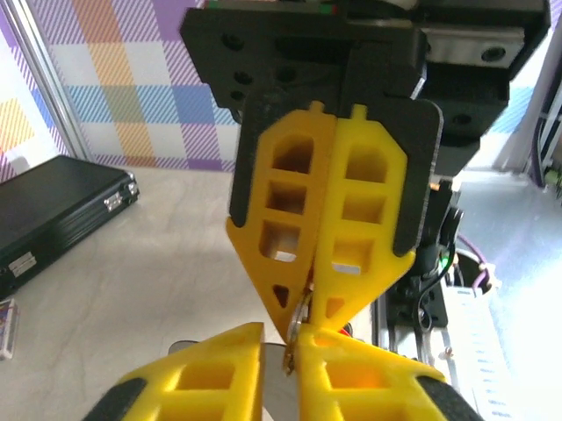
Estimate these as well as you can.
i need the depth for the surface at (371,127)
Use m. Format: JSON
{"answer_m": 0.087}
At what distance from the camera does the surface at (342,140) appear? Use m. Format: JSON
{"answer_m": 0.088}
Tell me which of the surface at (192,224) and the surface at (258,133) sits nearer to the lens. Format: JSON
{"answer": "surface at (258,133)"}
From where the camera sits, does the surface at (467,89) lie nearer than the surface at (431,143)? Format: JSON
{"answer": false}
The surface at (342,140) to the surface at (258,133), how far? Use m. Format: JSON
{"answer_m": 0.023}
Give me the range from the camera to the surface at (292,116). Use m. Format: JSON
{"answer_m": 0.091}
What's the as-the-crow-flies distance from the surface at (292,116) to the surface at (431,143)? Use m. Format: JSON
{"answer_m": 0.036}
